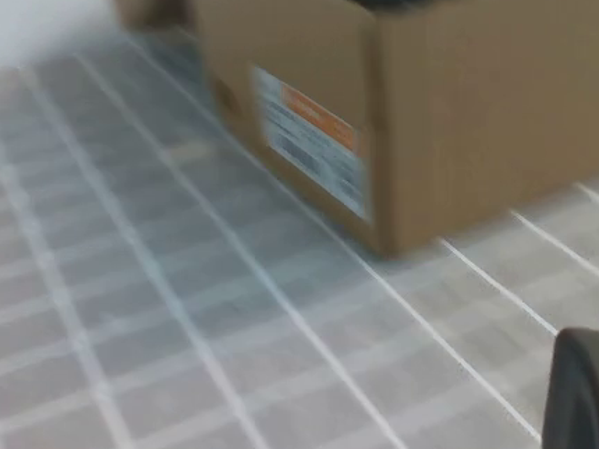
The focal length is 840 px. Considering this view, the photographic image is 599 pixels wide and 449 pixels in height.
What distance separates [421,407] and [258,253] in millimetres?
141

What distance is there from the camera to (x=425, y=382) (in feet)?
1.181

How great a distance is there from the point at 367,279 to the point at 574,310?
0.324 ft

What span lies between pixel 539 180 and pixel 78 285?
0.252 m

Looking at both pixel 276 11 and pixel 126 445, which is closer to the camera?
pixel 126 445

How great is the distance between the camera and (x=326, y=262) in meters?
0.439

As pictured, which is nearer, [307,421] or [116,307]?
[307,421]

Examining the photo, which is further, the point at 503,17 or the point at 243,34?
the point at 243,34

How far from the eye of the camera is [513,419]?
339mm

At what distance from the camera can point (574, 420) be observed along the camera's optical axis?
0.089m

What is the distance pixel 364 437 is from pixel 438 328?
7.4 centimetres

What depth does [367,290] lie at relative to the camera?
41.7 cm

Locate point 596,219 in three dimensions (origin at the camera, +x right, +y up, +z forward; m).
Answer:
(0.159, 0.003, 0.455)

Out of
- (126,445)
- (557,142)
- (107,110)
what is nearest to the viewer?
(126,445)

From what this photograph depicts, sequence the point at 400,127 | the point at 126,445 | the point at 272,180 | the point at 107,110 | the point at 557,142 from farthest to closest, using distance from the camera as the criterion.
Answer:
the point at 107,110 > the point at 272,180 > the point at 557,142 > the point at 400,127 > the point at 126,445

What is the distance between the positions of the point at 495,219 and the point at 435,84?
10.0 centimetres

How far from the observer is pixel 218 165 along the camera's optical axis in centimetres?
54.2

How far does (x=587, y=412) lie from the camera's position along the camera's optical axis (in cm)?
8.7

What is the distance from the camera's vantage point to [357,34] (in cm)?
37.7

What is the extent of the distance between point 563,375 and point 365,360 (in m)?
0.274

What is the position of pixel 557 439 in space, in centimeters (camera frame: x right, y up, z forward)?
(3.1, -2.6, 10.4)

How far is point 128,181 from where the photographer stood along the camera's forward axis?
53.2cm

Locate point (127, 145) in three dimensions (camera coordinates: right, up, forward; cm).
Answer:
(-11.7, 5.4, 57.7)
